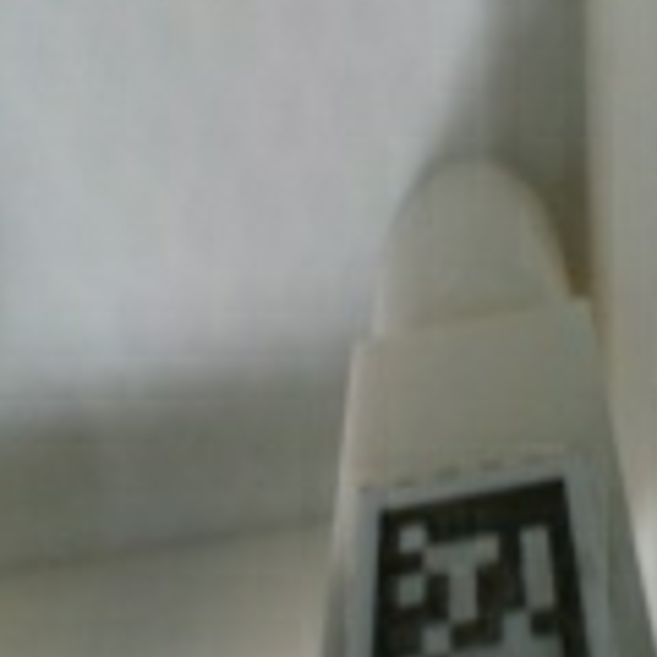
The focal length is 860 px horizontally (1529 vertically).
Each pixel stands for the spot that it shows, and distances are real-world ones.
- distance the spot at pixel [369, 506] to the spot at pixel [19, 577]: 4 in
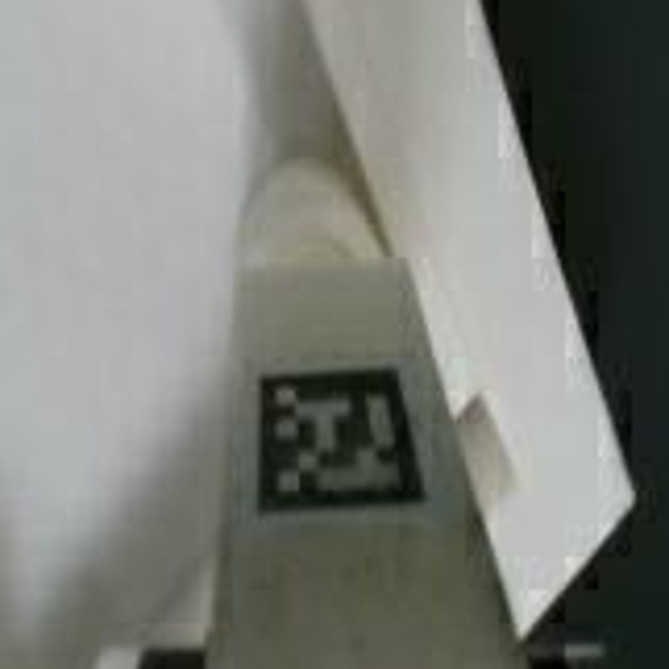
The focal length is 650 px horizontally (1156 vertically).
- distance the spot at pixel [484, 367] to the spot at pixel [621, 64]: 2 in
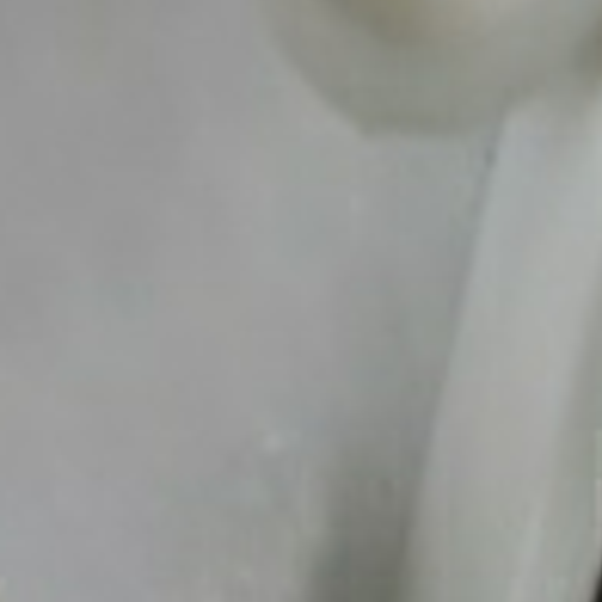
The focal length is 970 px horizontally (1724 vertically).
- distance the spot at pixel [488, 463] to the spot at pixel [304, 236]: 1 in
